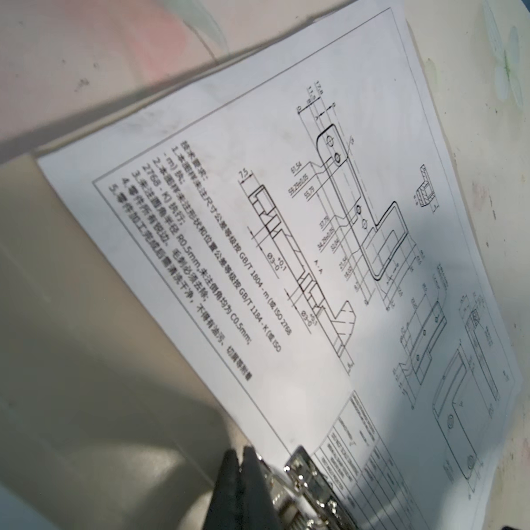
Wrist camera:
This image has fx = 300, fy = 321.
Is the closest approach of the TCP's axis to the metal clip at x=302, y=490 within 28 millimetres?
no
Check the wrist cam and decide if the hand goes up or down to aim at the drawing sheet at x=307, y=239.
Needs to go up.
Looking at the image, is the tan folder at x=32, y=321 situated on the gripper's left or right?
I'm going with left.
Give the along-axis distance from the fingertip plane to the metal clip at x=302, y=490.
8 millimetres more.
how far do I still have to push forward to be even with the drawing sheet at x=307, y=239
57 millimetres forward.
Up-down offset from the TCP line to the tan folder at x=32, y=321, per the wrist camera?
The tan folder at x=32, y=321 is 49 millimetres up.
